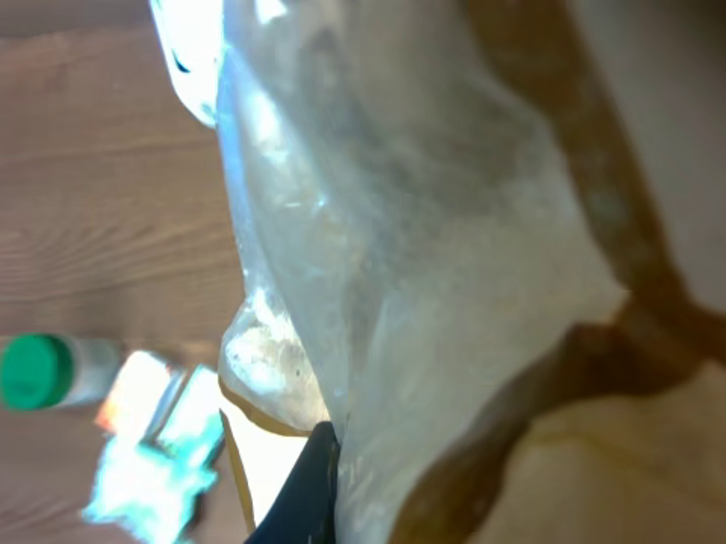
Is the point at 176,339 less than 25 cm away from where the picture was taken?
No.
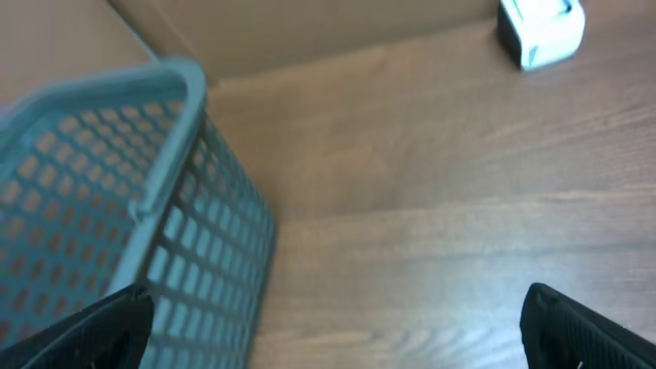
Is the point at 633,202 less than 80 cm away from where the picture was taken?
Yes.
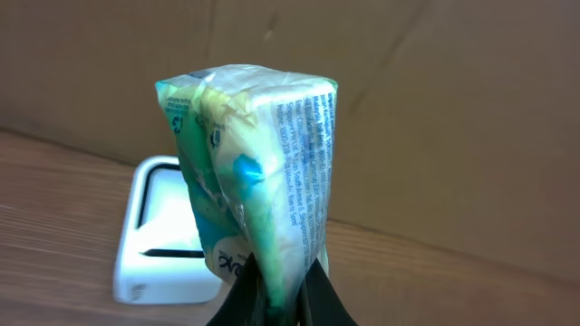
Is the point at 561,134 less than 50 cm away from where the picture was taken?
Yes.
